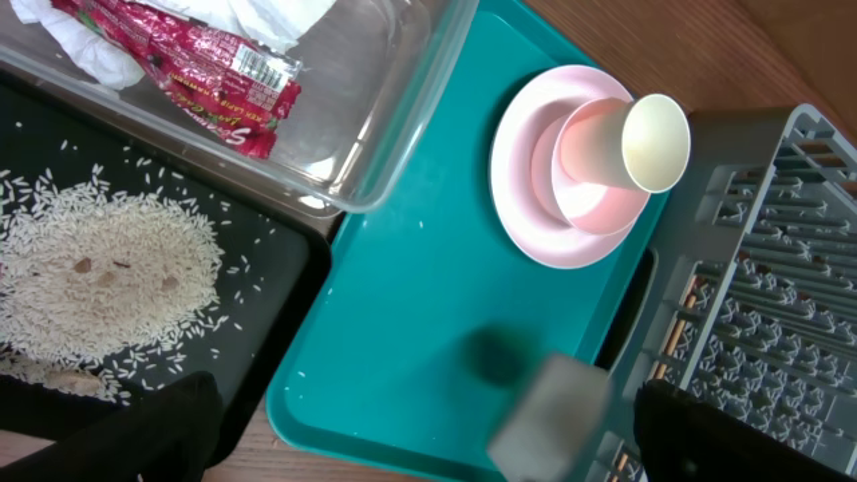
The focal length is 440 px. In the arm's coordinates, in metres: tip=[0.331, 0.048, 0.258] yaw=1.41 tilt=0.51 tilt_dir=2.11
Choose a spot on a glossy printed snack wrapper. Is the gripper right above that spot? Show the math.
Glossy printed snack wrapper: pixel (230, 85)
Spot straight below the gripper: (295, 243)
Error right in the image ~ -0.040 m
Error up in the image ~ 0.107 m
Image right, in the arm's axes = (cos(yaw), sin(yaw)) = (cos(1.41), sin(1.41)) = (0.160, 0.987)
Image up, in the arm's axes = (-sin(yaw), cos(yaw)) = (-0.987, 0.160)
Move = error right * image right + error up * image up = -0.040 * (0.160, 0.987) + 0.107 * (-0.987, 0.160) = (-0.112, -0.022) m
New position = tip + move = (0.331, 0.048) + (-0.112, -0.022) = (0.219, 0.026) m
Length of the move = sqrt((-0.112)**2 + (-0.022)**2) = 0.114 m
Lined up (within 0.02 m)? 0.114 >= 0.02, so no
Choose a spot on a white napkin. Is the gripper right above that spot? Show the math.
White napkin: pixel (99, 58)
Spot straight below the gripper: (295, 243)
Error right in the image ~ -0.111 m
Error up in the image ~ 0.120 m
Image right, in the arm's axes = (cos(yaw), sin(yaw)) = (cos(1.41), sin(1.41)) = (0.160, 0.987)
Image up, in the arm's axes = (-sin(yaw), cos(yaw)) = (-0.987, 0.160)
Move = error right * image right + error up * image up = -0.111 * (0.160, 0.987) + 0.120 * (-0.987, 0.160) = (-0.136, -0.090) m
New position = tip + move = (0.331, 0.048) + (-0.136, -0.090) = (0.195, -0.042) m
Length of the move = sqrt((-0.136)**2 + (-0.090)**2) = 0.163 m
Lined up (within 0.02 m)? 0.163 >= 0.02, so no
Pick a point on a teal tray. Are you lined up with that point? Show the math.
Teal tray: pixel (442, 313)
Spot straight below the gripper: (295, 243)
Error right in the image ~ 0.126 m
Error up in the image ~ -0.071 m
Image right, in the arm's axes = (cos(yaw), sin(yaw)) = (cos(1.41), sin(1.41)) = (0.160, 0.987)
Image up, in the arm's axes = (-sin(yaw), cos(yaw)) = (-0.987, 0.160)
Move = error right * image right + error up * image up = 0.126 * (0.160, 0.987) + (-0.071) * (-0.987, 0.160) = (0.090, 0.113) m
New position = tip + move = (0.331, 0.048) + (0.090, 0.113) = (0.421, 0.161) m
Length of the move = sqrt(0.090**2 + 0.113**2) = 0.144 m
Lined up (within 0.02 m)? 0.144 >= 0.02, so no
